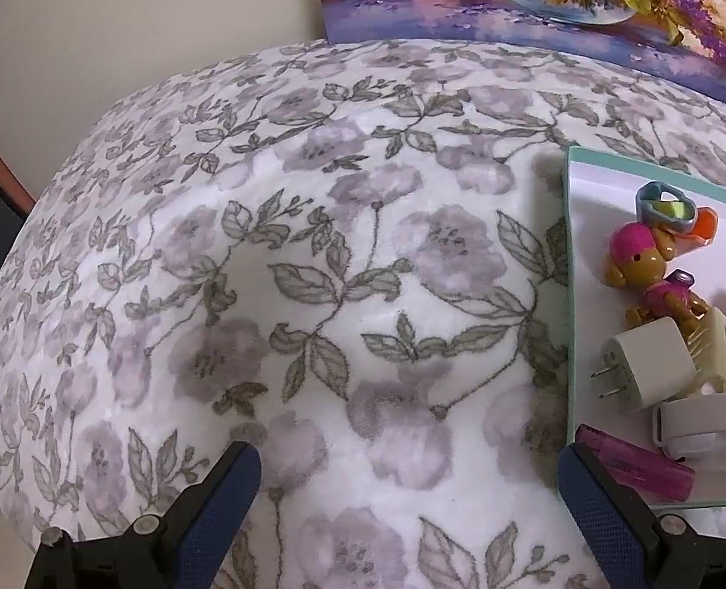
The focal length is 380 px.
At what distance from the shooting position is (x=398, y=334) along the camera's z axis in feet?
0.69

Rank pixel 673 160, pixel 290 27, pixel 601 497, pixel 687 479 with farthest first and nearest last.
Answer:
pixel 290 27, pixel 673 160, pixel 687 479, pixel 601 497

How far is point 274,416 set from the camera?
20.1cm

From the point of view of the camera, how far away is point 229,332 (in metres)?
0.23

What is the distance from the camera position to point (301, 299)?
0.23 meters

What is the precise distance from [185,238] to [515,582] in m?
0.33

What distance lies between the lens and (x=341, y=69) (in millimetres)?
386

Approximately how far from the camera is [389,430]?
0.605 feet

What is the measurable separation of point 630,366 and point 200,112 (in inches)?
20.00

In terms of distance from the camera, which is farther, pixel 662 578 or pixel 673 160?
pixel 673 160

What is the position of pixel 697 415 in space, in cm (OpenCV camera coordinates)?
(15.1, 5.0, 11.5)

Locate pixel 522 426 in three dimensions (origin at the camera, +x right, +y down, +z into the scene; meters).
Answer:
(0.080, 0.066, 0.171)

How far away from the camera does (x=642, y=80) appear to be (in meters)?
0.31

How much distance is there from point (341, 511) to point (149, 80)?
76.7 centimetres

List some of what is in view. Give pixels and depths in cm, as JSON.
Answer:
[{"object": "bare floral blanket", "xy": [316, 288], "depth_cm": 23.7}]

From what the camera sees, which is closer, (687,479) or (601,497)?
(601,497)

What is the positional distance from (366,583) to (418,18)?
54.8cm

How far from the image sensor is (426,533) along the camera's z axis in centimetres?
15.4
